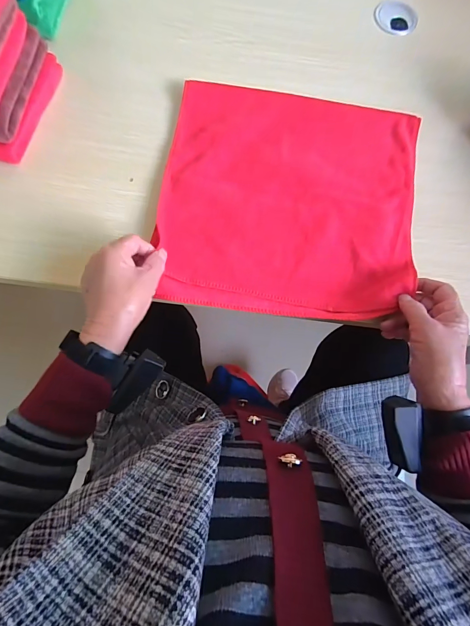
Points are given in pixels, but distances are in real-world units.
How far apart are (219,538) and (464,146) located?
2.009 ft

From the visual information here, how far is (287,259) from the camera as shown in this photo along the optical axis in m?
0.41

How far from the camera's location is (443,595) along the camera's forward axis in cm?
14.8

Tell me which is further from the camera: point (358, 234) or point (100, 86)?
point (100, 86)

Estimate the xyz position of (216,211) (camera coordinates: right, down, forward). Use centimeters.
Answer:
(-2.4, -13.1, 42.1)

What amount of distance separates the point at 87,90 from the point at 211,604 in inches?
23.20

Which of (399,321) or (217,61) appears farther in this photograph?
(217,61)

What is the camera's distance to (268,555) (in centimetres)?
16.2

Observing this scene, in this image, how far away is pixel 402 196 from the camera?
43.6 centimetres

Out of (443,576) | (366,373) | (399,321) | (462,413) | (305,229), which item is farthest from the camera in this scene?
(366,373)

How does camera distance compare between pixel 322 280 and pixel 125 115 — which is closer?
pixel 322 280

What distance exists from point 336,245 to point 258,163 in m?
0.15

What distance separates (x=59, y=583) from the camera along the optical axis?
0.14 meters

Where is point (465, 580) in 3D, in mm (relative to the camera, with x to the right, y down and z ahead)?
(113, 132, 159)

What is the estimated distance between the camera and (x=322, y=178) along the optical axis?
1.440ft

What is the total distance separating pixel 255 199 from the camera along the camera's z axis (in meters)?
0.43

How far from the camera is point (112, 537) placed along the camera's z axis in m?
0.16

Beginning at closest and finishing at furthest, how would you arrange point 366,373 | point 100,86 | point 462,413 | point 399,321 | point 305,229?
point 462,413, point 399,321, point 305,229, point 100,86, point 366,373

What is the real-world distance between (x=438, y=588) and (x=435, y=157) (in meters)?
0.55

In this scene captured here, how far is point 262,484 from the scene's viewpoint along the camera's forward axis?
19.9 cm

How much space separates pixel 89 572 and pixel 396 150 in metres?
0.56

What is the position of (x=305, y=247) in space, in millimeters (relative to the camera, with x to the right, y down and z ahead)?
(90, -84, 414)

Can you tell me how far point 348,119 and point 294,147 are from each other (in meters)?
0.09
